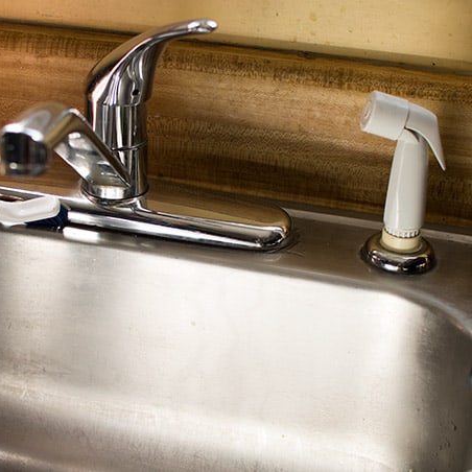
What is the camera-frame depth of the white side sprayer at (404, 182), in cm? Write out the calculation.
Edges: (402, 98), (404, 274)
True span across the view ≈ 12.2 cm
Apparent span = √((404 - 402)² + (274 - 98)²) = 176 px
Focal length ≈ 1560 px
Distance = focal length × true span / apparent span = 1560 × 12.2 / 176 = 108.1 cm
